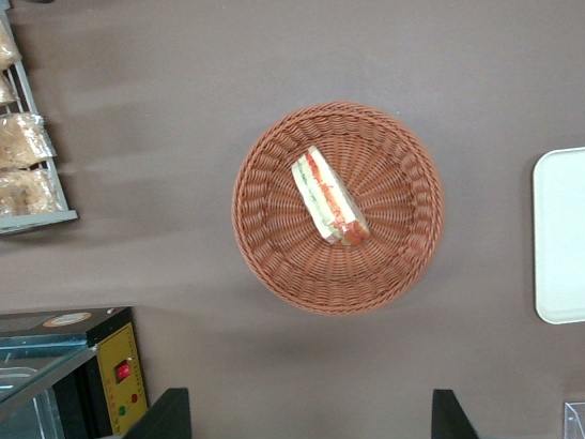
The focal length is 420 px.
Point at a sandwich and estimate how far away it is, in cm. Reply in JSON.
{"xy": [329, 197], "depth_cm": 51.8}
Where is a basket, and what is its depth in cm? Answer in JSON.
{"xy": [412, 246], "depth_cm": 60.3}
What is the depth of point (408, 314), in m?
0.66
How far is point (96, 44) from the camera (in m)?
0.59
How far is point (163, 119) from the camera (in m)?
0.61
